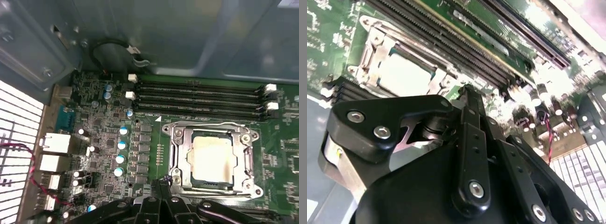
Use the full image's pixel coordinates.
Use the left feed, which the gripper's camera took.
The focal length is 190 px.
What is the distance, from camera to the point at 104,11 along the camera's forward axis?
0.449 ft

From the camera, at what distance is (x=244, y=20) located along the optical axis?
133 millimetres

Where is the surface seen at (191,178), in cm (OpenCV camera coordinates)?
(4.2, 6.3, 18.3)

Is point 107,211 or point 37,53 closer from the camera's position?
point 107,211

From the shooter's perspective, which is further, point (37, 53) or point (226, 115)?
point (226, 115)

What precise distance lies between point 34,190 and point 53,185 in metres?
0.016

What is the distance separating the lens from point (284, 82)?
0.211 metres

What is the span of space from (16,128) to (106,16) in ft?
0.363

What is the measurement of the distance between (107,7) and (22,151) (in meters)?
0.130

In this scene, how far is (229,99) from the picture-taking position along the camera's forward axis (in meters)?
0.207

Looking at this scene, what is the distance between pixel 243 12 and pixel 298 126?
148mm

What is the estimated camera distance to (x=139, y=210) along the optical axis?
0.313 ft

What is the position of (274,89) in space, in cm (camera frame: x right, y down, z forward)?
(13.2, -2.7, 19.2)

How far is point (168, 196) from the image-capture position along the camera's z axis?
4.58 inches

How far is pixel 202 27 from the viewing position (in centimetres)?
14.5

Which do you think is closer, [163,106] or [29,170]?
[29,170]

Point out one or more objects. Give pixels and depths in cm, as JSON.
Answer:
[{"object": "motherboard", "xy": [107, 139], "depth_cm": 20.0}, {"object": "socket", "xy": [180, 136], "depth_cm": 19.4}]

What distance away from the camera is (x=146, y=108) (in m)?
0.206
